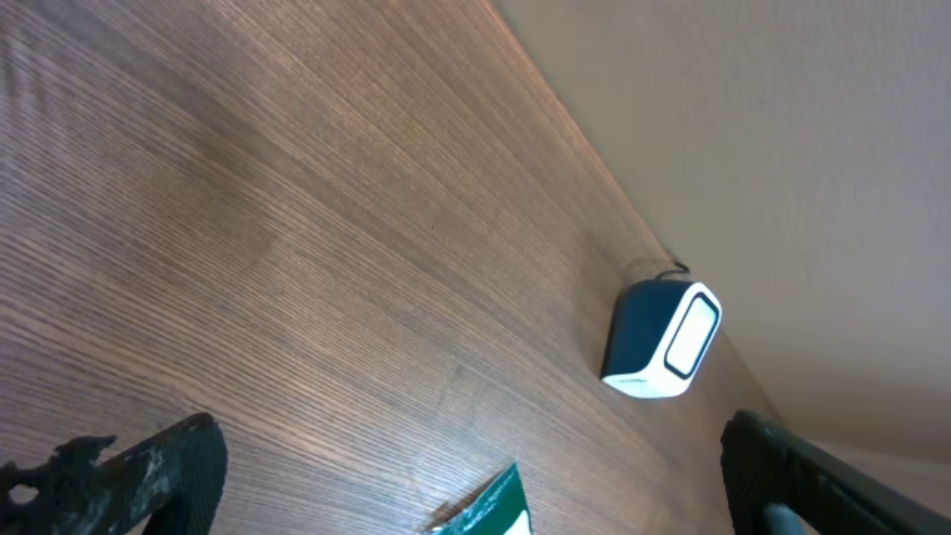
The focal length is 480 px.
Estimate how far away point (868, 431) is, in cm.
85.6
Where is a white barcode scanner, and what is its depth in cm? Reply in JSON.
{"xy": [664, 341], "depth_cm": 45.8}
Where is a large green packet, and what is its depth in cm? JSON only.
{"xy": [488, 511], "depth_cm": 37.3}
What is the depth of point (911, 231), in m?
0.46
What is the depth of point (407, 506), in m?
0.33
